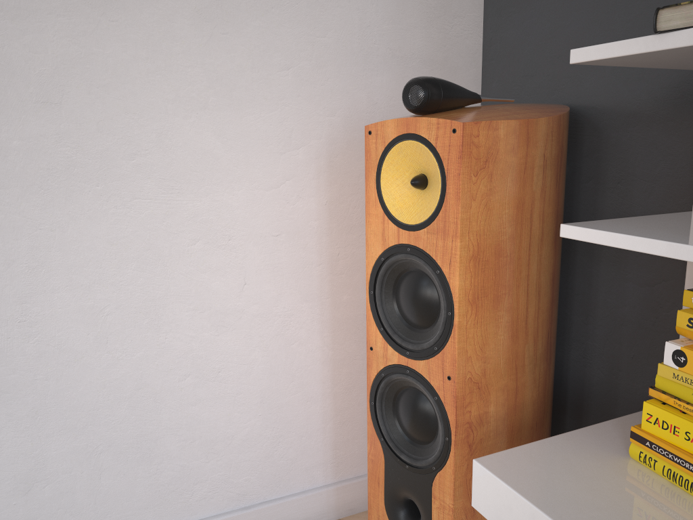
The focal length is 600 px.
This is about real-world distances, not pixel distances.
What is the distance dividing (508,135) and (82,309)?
90cm

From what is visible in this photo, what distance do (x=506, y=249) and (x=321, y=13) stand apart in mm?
688

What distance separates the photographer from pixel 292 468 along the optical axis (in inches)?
59.4

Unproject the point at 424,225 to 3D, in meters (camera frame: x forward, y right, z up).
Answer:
(1.06, 0.14, 0.06)

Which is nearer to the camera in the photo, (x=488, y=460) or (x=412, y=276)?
(x=488, y=460)

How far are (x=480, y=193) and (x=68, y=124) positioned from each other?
80cm

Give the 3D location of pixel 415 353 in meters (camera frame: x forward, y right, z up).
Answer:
(1.12, 0.13, -0.18)

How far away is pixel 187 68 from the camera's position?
4.06 feet

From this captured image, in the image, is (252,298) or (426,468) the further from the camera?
(252,298)

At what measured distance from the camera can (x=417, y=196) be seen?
3.61 feet

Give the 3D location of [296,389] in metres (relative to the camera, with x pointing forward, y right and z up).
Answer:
(1.48, -0.12, -0.32)

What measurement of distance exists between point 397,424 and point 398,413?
31 millimetres

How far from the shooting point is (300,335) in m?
1.45

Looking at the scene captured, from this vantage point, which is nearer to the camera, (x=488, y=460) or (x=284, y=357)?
(x=488, y=460)

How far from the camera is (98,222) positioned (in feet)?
3.99

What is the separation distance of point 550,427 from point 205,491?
31.8 inches

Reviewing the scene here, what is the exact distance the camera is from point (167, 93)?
123 cm

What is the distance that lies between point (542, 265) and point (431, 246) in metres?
0.24

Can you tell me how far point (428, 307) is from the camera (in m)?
1.10

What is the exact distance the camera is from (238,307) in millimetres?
1375

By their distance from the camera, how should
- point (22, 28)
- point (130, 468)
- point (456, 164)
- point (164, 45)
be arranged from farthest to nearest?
point (130, 468) → point (164, 45) → point (22, 28) → point (456, 164)

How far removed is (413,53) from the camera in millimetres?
1447

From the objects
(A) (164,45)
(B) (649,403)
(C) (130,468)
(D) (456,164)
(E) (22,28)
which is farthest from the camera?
(C) (130,468)
